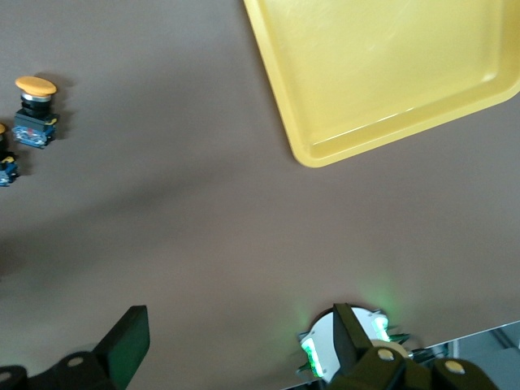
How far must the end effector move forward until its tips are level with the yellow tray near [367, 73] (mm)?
Ignoring sideways offset, the yellow tray near [367, 73] is ahead of the fingertips along the gripper's axis by 277 mm.
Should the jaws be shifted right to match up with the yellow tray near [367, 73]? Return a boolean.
True
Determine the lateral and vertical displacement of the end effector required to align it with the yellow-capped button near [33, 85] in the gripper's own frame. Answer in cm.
To line the gripper up with the yellow-capped button near [33, 85] in its own frame, it should move 25.0 cm to the left and 16.3 cm up.
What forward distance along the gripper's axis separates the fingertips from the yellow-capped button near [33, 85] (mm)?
Measured along the approach axis, the fingertips are short of the yellow-capped button near [33, 85] by 218 mm.
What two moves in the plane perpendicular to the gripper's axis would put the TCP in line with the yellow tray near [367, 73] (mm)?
To center the yellow tray near [367, 73] on the tool axis, the gripper moves 155 mm to the right and 193 mm up.
